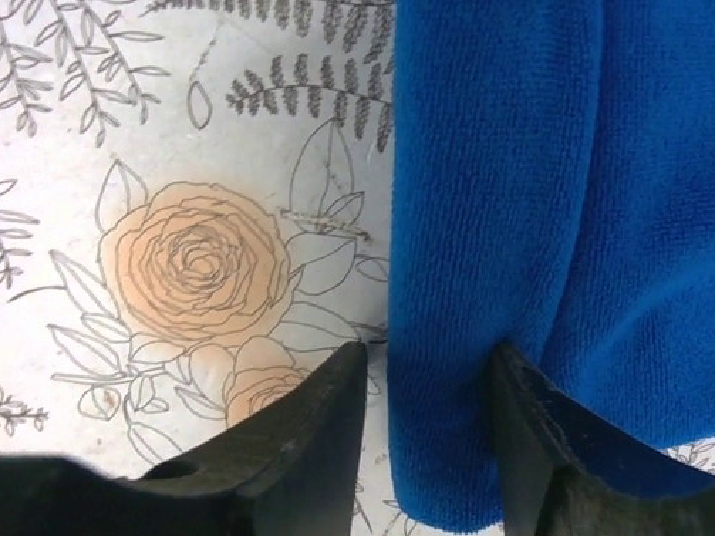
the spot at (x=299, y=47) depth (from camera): 132 millimetres
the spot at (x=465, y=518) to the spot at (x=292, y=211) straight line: 83 millimetres
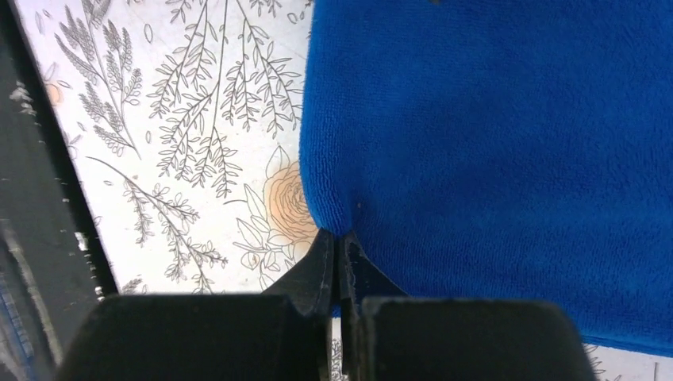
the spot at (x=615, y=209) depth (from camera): 133 millimetres
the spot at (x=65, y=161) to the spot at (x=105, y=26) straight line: 70 millimetres
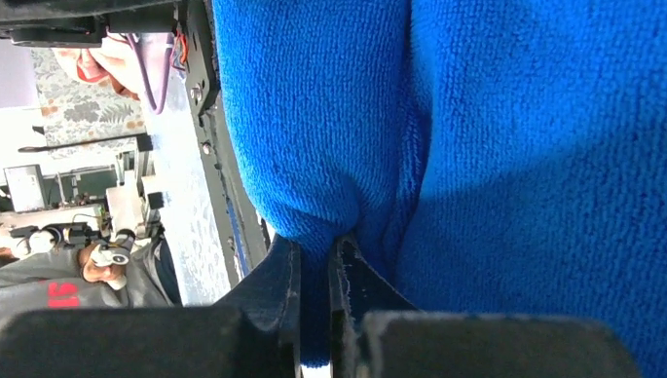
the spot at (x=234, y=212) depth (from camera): 341 millimetres
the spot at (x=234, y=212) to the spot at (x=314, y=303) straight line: 242 millimetres
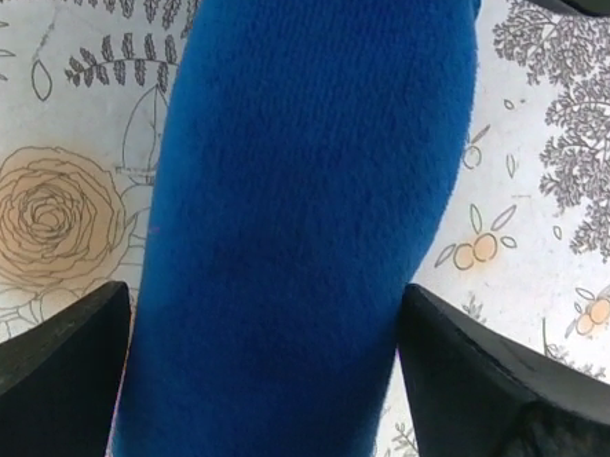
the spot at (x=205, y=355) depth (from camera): 118 millimetres
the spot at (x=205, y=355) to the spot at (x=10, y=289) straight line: 67 millimetres
